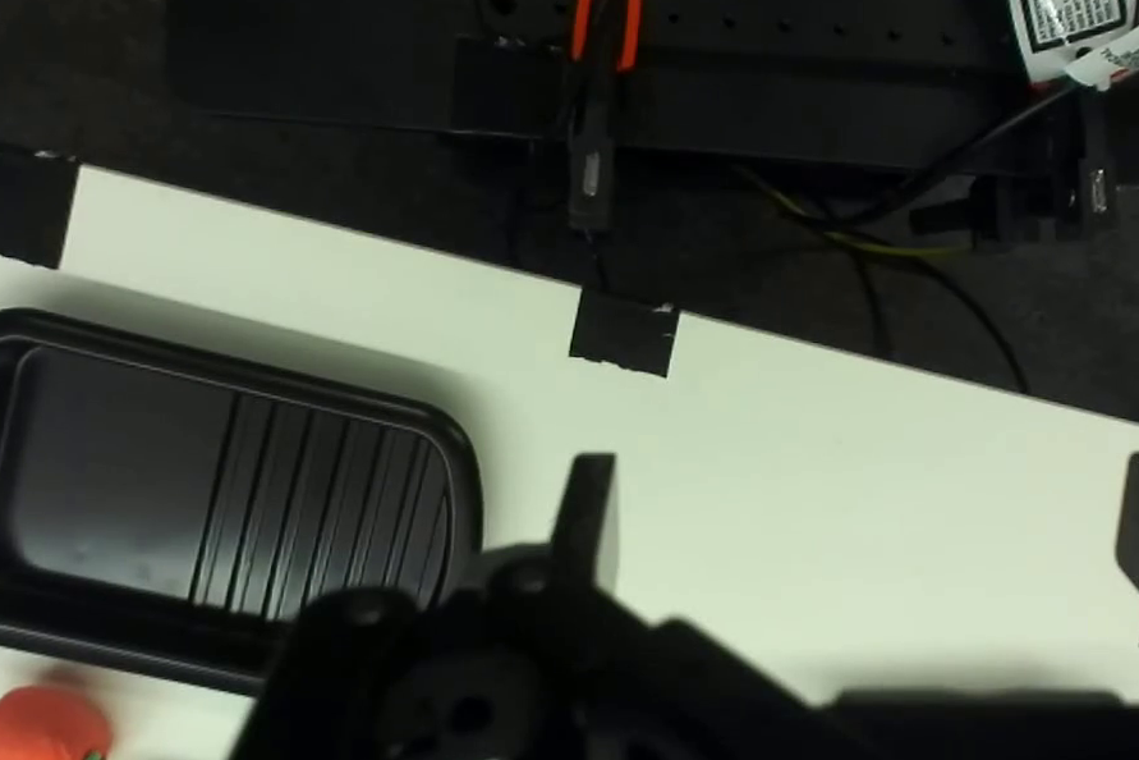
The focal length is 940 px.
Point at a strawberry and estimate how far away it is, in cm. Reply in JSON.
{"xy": [37, 745], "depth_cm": 44.4}
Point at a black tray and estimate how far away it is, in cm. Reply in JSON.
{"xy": [182, 494], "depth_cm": 46.8}
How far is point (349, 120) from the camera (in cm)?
44.8
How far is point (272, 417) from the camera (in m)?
0.466
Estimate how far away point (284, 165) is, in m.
1.202
